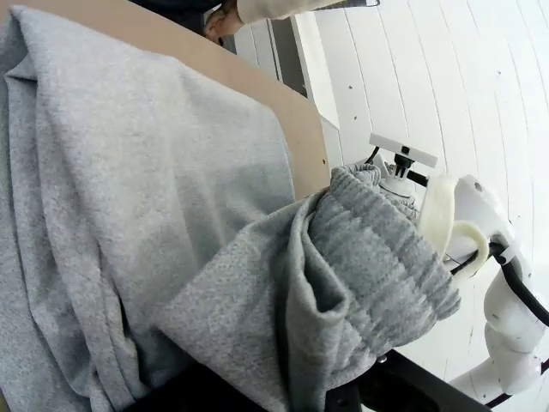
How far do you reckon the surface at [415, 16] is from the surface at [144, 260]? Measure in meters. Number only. 1.867
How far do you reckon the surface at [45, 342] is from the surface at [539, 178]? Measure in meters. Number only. 2.127
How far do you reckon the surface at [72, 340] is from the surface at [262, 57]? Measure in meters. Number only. 1.707
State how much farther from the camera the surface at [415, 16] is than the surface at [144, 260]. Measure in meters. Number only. 1.246
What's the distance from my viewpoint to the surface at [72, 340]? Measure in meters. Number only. 0.085
